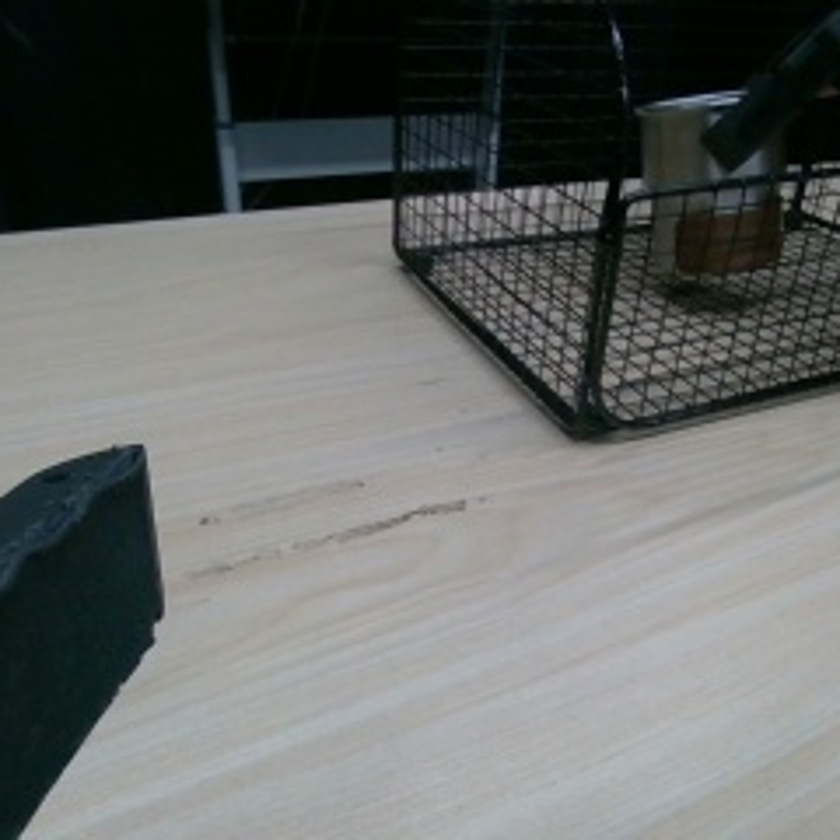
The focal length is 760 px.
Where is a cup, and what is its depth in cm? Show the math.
Location: (719, 222)
Edge pixels: (707, 97), (720, 271)
Size in pixels = sqrt((720 - 707)^2 + (271 - 97)^2) = 174 px
Real size ≈ 8.7 cm
Distance = focal length * real size / size in pixels = 760 * 8.7 / 174 = 38.0 cm
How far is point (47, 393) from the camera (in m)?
0.320
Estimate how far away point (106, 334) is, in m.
0.367
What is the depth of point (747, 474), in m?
0.289
